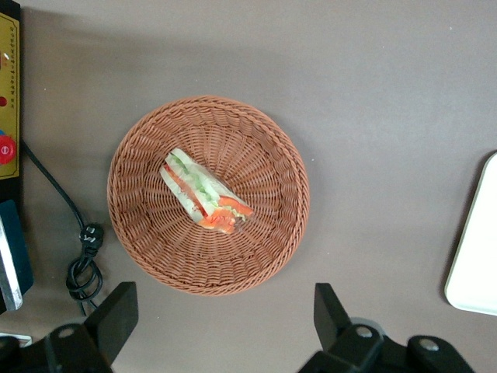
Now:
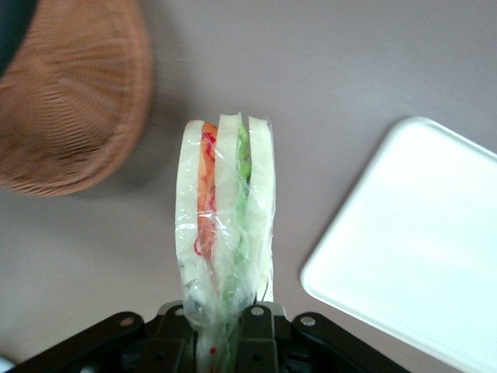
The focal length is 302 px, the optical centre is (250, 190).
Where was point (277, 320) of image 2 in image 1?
on the gripper
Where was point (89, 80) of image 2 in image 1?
[251, 193]
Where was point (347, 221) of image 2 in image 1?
[470, 240]
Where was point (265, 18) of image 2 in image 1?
[371, 115]
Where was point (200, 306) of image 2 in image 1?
moved
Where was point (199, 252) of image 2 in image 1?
out of view
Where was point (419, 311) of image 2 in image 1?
out of view
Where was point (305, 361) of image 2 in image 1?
on the gripper
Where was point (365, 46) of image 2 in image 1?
[447, 113]
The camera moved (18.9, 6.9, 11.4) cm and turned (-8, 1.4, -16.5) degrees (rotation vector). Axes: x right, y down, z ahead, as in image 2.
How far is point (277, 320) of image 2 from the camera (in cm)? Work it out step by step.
Match in image 1: it moves with the camera, so can't triangulate
Estimated depth ≈ 11.7 cm
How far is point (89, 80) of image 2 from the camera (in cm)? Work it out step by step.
Match in image 1: (251, 193)
Lens distortion: small
With the camera's turn undone = (251, 193) rotated by (8, -1.4, 16.5) degrees = (249, 150)
Shift in x = 249 - 89 = 160 px
Pixels from centre = 249 - 250 = -1 px
Depth = (focal length × move right - pixels from centre × move ahead) / shift = (302 × 18.9 - (-1) × 11.4) / 160 = (5707.8 - (-11.4)) / 160 = 5719.2 / 160 = 35.7 cm
